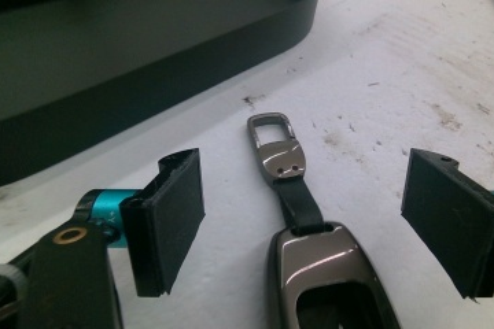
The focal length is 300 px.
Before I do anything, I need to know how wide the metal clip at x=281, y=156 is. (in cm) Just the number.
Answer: 2.0
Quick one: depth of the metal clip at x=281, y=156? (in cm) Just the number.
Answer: 13.5
